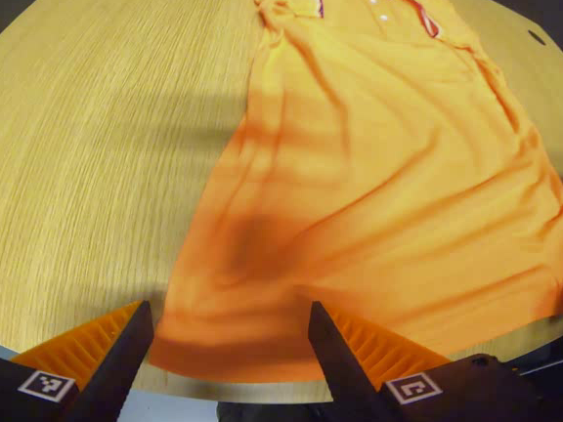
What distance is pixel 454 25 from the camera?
0.316 meters

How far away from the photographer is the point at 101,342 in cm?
9.9

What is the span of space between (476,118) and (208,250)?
0.270 m

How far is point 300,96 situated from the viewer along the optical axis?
0.736 ft

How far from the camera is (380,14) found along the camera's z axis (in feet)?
1.001

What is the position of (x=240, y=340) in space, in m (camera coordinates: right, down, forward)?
(-0.019, 0.080, 0.156)

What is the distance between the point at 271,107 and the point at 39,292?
0.699 feet

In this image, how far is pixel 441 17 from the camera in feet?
1.055

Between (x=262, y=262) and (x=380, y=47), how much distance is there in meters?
0.266

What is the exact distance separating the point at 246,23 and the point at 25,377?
343mm

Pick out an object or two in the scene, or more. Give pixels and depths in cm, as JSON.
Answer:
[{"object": "shirt", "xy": [377, 166], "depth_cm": 20.8}, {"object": "counter", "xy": [64, 146], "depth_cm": 18.0}]

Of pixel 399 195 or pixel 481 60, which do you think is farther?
pixel 481 60

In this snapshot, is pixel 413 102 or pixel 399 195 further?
pixel 413 102

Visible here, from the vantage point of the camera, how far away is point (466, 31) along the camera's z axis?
12.42 inches

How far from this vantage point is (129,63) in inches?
8.60

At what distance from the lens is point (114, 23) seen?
0.239 meters

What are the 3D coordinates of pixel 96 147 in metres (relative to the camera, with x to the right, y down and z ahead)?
(-0.127, -0.048, 0.185)

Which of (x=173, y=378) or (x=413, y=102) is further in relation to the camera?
(x=413, y=102)
